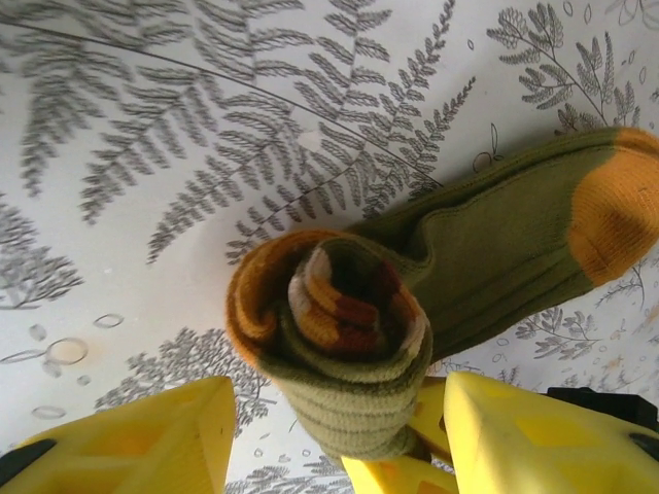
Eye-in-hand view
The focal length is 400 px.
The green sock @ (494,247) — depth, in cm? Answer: roughly 15.4 cm
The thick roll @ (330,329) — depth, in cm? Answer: roughly 9.3 cm
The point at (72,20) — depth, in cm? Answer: roughly 7.9 cm
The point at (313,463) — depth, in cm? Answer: roughly 18.8 cm
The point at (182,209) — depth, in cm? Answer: roughly 10.6 cm
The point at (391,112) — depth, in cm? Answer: roughly 11.9 cm
